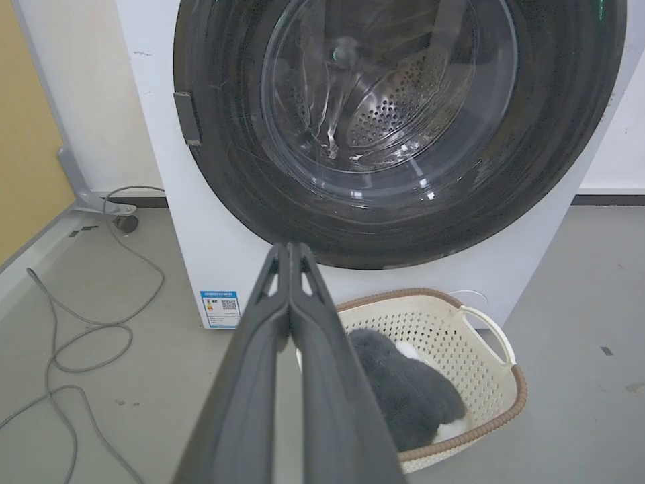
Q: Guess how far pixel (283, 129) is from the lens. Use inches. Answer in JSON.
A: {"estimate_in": 17.6}
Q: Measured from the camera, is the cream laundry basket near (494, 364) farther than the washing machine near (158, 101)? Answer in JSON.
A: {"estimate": true}
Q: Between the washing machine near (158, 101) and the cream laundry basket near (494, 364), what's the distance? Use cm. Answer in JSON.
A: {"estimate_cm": 59.4}
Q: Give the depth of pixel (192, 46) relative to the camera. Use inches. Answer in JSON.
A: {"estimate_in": 13.0}
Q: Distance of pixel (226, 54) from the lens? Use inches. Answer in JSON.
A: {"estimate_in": 13.6}
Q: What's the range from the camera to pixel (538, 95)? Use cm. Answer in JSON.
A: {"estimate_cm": 38.2}
